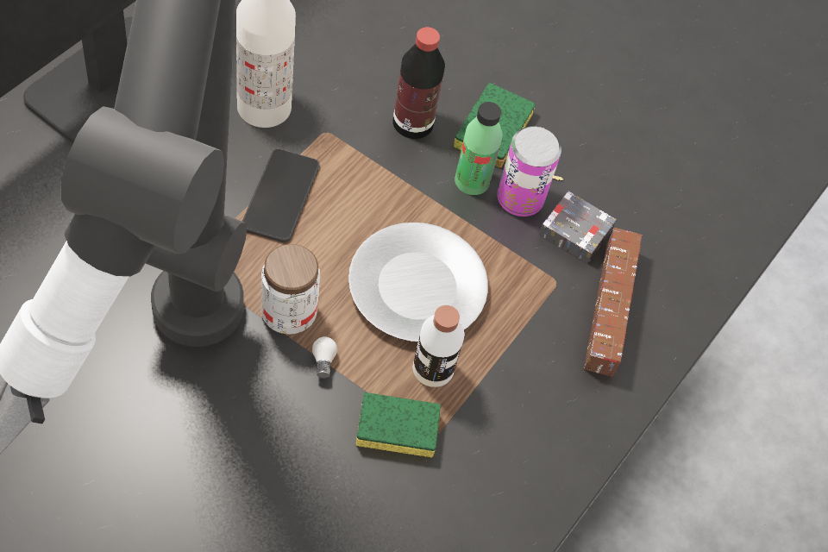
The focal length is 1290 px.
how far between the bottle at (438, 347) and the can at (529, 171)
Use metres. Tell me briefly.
~0.29 m
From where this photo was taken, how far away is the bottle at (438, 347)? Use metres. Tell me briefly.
About 1.53 m.
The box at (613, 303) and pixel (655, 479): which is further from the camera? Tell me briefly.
Pixel (655, 479) is the farther one.
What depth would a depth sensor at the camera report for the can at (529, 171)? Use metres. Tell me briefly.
Somewhere near 1.68 m.
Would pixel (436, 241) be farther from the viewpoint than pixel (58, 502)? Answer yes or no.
yes
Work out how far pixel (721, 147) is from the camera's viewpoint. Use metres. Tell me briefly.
Around 1.87 m.
